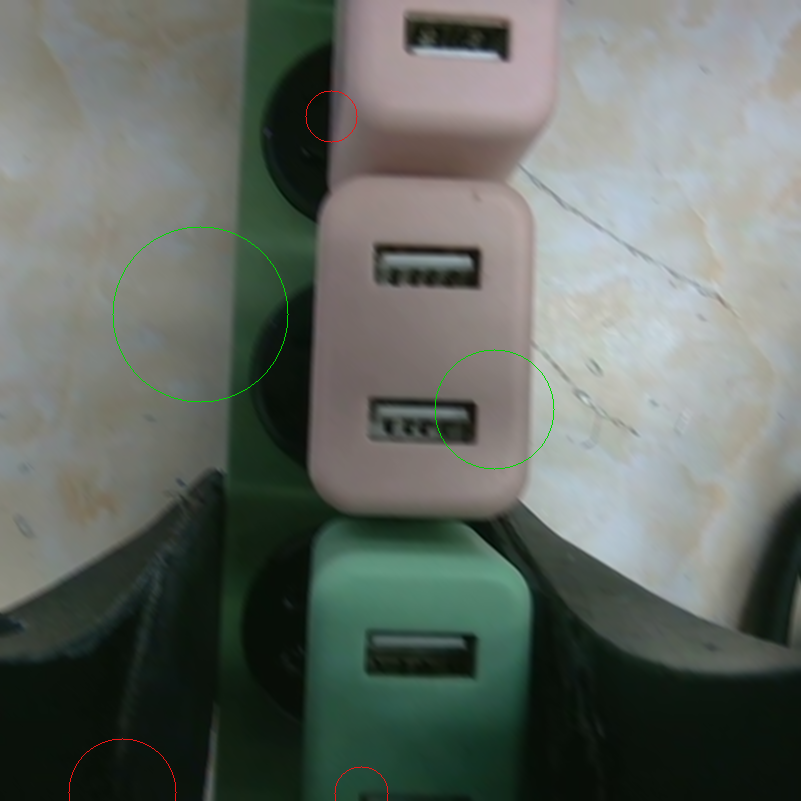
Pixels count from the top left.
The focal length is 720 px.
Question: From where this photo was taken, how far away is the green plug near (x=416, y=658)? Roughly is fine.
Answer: About 8 cm.

